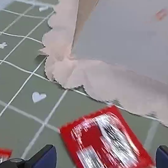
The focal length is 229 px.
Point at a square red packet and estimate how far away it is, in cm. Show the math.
Pixel: (107, 152)
Edge pixels: (75, 165), (133, 132)
Span in pixels = sqrt((133 - 75)^2 + (165 - 132)^2) = 67 px
Actual span ≈ 5.6 cm
Depth = focal length * actual span / span in pixels = 229 * 5.6 / 67 = 19.1 cm
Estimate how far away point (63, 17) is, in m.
0.28
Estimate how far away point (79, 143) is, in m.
0.18
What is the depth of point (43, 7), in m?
0.30
